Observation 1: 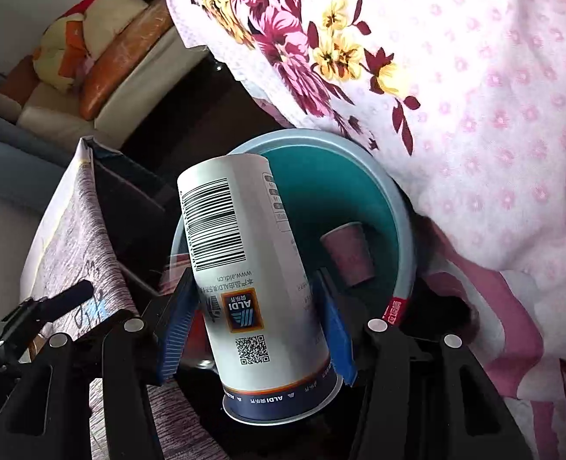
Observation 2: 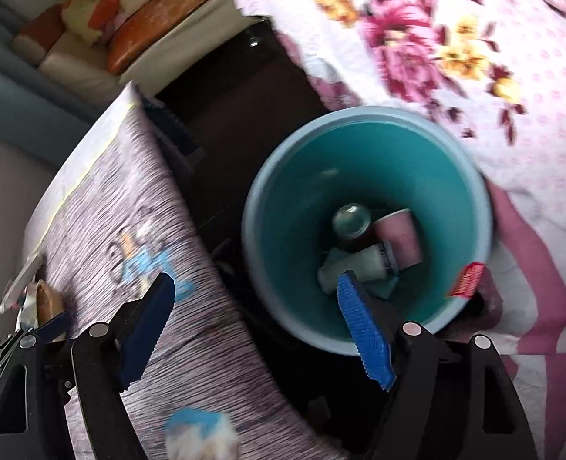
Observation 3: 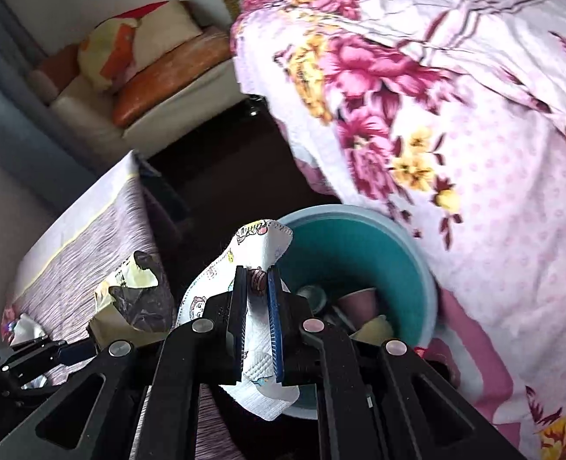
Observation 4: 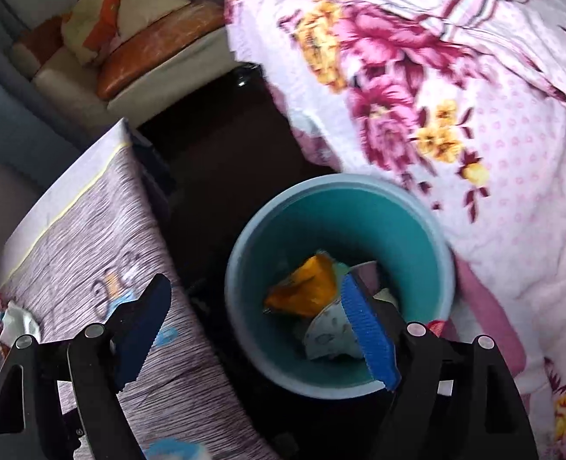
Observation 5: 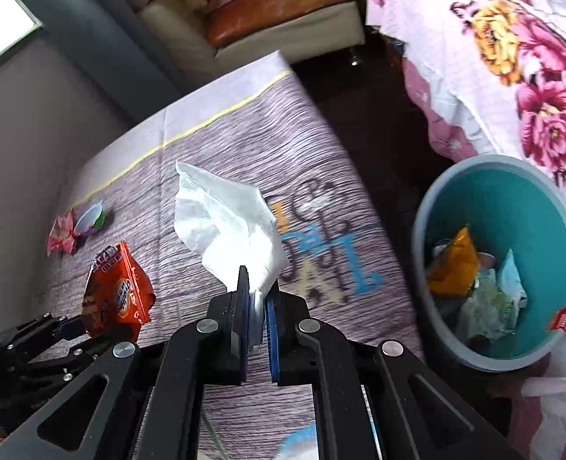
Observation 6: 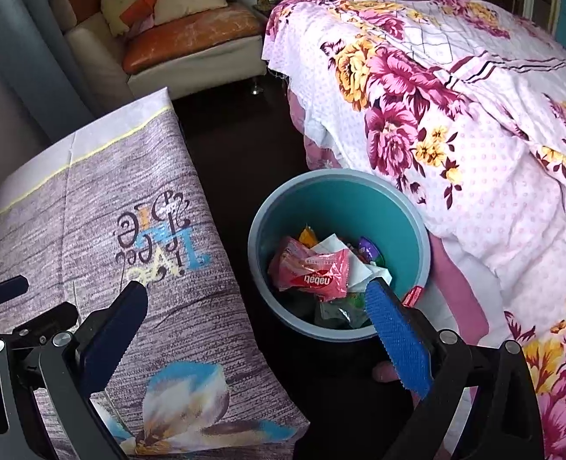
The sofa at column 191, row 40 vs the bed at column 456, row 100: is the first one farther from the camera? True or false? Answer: true
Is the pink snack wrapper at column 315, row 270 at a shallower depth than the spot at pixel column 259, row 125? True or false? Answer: true
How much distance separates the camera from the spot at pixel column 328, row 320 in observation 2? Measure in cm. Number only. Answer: 25
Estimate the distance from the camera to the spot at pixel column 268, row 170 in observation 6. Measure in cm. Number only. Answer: 101
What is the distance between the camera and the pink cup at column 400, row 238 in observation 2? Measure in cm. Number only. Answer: 39
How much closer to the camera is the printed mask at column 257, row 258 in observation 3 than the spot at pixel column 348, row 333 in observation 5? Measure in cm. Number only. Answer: 5
